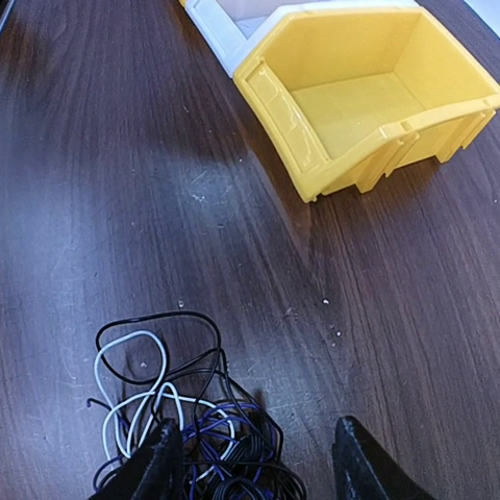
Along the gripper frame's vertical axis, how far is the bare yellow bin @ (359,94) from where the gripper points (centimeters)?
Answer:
9.8 up
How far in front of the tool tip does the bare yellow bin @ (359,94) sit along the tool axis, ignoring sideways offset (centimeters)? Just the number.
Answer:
25.5
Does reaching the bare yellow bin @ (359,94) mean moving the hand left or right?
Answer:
right
